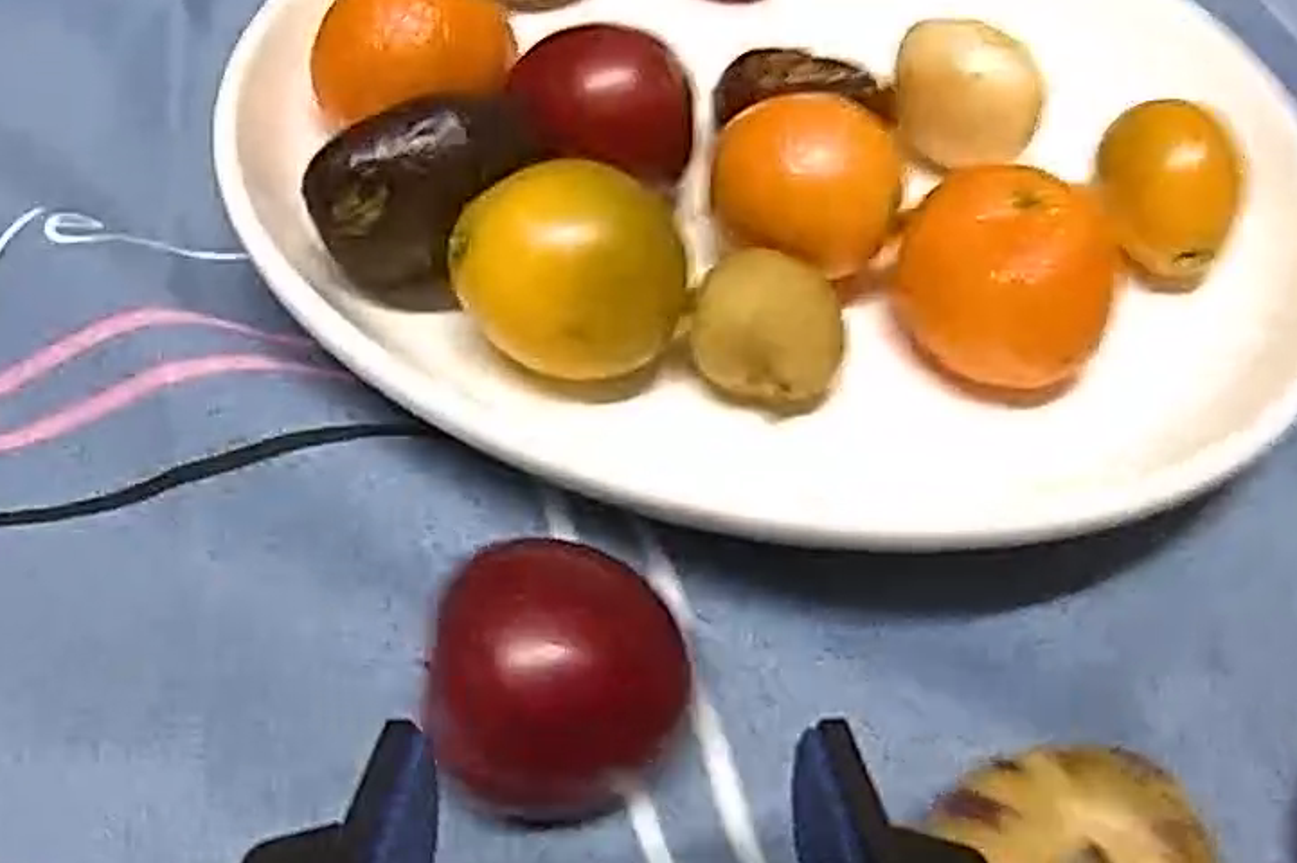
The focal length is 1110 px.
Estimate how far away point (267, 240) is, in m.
0.18
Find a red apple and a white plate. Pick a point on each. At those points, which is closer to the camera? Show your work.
Red apple: pixel (554, 658), depth ~ 13.7 cm
White plate: pixel (1195, 383), depth ~ 20.3 cm
Depths: 13.7 < 20.3
Answer: red apple
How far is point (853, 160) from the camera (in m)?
0.20
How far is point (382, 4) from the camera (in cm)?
21.6
